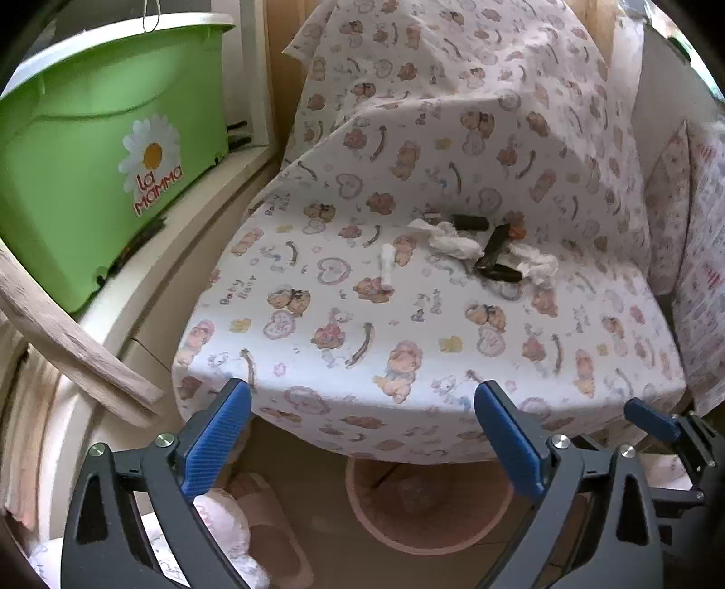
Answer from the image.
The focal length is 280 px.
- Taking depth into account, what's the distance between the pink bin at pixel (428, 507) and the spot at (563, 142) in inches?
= 25
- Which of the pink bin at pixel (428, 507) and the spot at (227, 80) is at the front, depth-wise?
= spot at (227, 80)
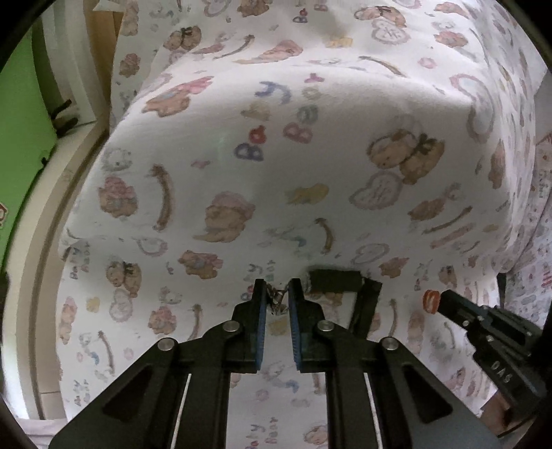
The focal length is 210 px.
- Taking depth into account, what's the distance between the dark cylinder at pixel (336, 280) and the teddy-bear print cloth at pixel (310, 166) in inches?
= 4
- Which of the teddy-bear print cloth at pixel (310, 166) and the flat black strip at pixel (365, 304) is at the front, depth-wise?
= teddy-bear print cloth
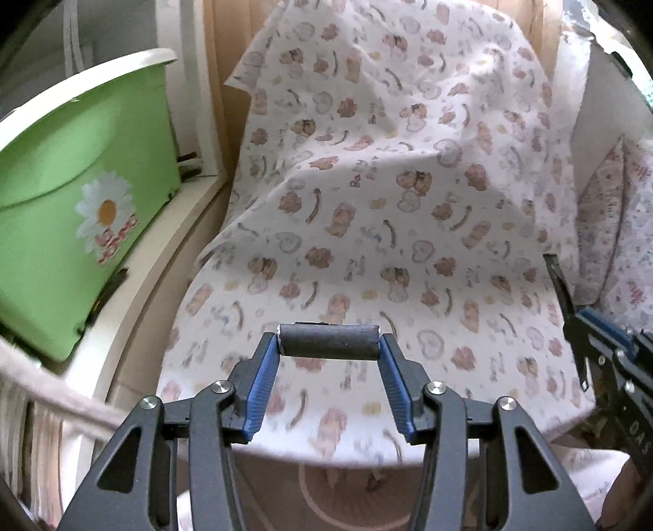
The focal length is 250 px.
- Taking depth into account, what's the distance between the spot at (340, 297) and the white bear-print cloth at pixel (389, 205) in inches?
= 5
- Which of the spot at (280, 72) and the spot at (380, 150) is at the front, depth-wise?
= spot at (380, 150)
